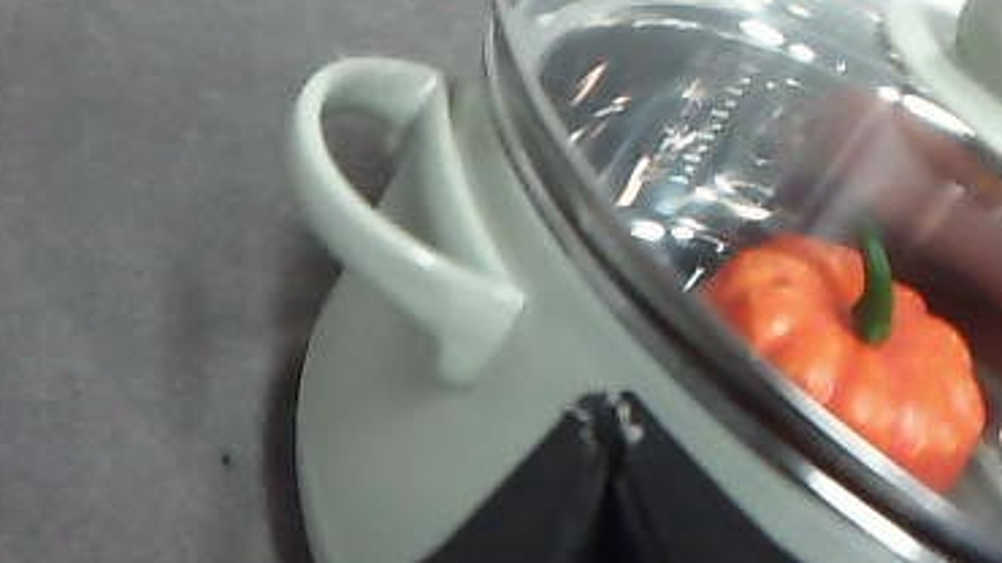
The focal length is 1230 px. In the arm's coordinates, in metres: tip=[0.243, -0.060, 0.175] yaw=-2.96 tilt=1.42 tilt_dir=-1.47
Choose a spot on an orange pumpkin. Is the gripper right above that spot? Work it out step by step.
Orange pumpkin: pixel (892, 366)
Spot straight below the gripper: below the picture
Gap right in the picture ≈ 0.105 m
Gap up in the picture ≈ 0.133 m
Picture right, in the arm's axes = (cos(yaw), sin(yaw)) = (cos(-2.96), sin(-2.96)) = (-0.984, -0.181)
Picture up, in the arm's axes = (-sin(yaw), cos(yaw)) = (0.181, -0.984)
Move = gap right · picture right + gap up · picture up = 0.105 · (-0.984, -0.181) + 0.133 · (0.181, -0.984) = (-0.079, -0.150) m
Goal = tip + move = (0.243, -0.060) + (-0.079, -0.150) = (0.164, -0.210) m
Distance to move = √((-0.079)² + (-0.150)²) = 0.170 m
Lined up (within 0.02 m)? 0.170 ≥ 0.02, so no
